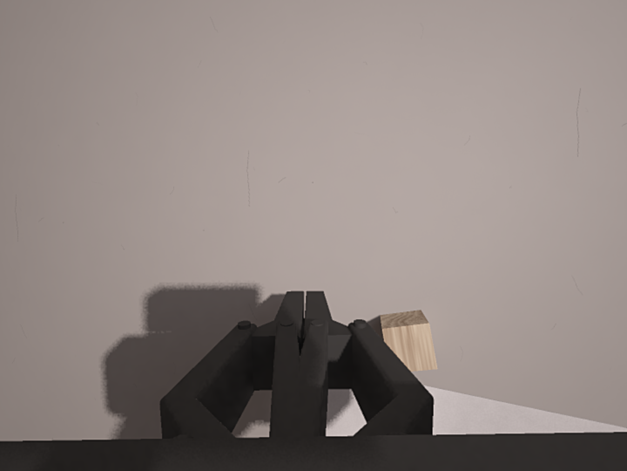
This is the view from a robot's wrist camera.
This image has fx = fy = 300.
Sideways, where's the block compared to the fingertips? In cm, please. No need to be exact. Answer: 6 centimetres to the right.
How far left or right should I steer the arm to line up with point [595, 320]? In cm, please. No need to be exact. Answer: 16 centimetres to the right.
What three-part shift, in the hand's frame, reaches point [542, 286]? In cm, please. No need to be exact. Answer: 13 centimetres to the right, then 1 centimetre up, then 1 centimetre forward.
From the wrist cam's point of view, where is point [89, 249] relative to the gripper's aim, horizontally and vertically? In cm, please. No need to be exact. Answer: 16 centimetres to the left, then 2 centimetres up.
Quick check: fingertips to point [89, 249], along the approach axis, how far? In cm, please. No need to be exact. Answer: 7 centimetres.
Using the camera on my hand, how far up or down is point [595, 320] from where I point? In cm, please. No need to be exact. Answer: 1 centimetre down.
